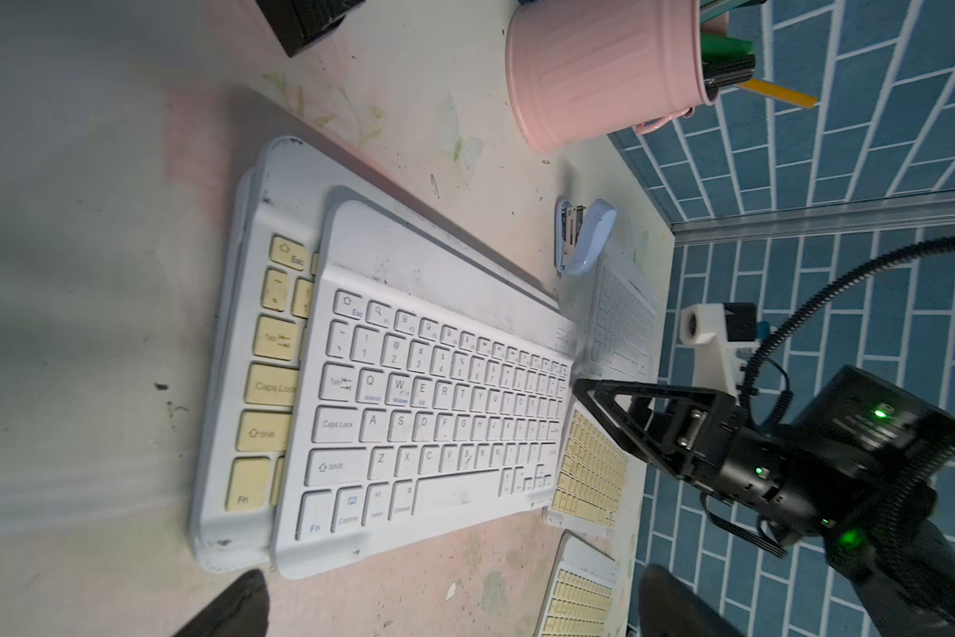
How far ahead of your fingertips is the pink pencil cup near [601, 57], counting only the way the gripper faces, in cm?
21.3 centimeters
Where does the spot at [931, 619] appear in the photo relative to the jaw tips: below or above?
Below
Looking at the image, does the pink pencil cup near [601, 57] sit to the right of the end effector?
Yes
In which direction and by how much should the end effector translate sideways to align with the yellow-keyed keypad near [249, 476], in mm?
Left 75 millimeters
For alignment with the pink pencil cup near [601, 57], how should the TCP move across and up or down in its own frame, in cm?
Right 8.8 centimeters; up 13.6 centimeters
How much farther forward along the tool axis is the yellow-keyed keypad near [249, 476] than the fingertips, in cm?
4.2 centimeters
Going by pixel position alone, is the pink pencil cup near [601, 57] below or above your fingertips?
Above
